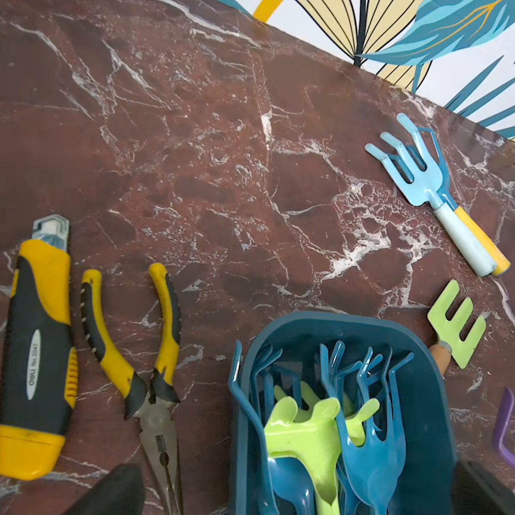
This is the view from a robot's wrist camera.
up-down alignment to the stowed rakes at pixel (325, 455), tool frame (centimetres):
9 down
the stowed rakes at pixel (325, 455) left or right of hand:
right
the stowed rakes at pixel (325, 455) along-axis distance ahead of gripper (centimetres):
8
